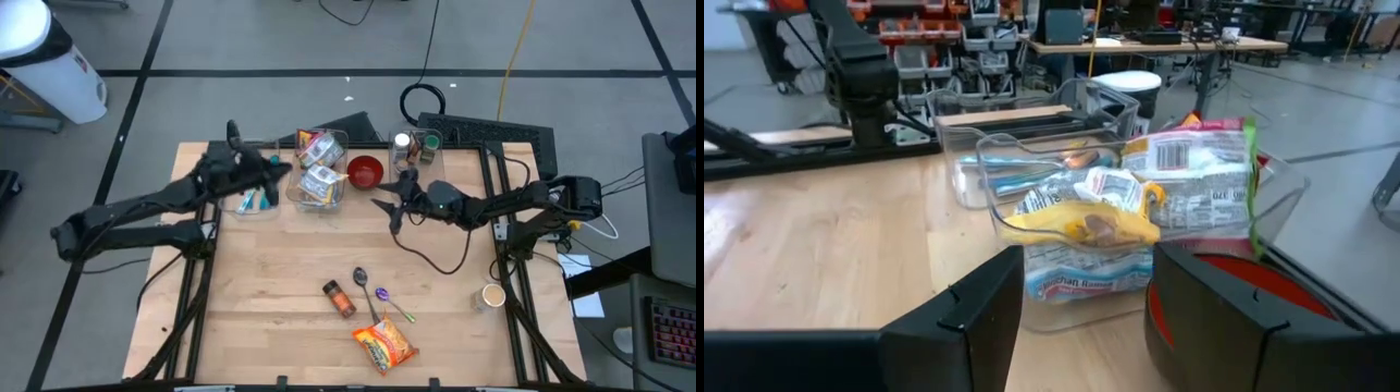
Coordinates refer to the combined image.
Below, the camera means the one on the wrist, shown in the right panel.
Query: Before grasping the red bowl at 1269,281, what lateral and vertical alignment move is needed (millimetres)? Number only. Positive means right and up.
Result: 138, -83
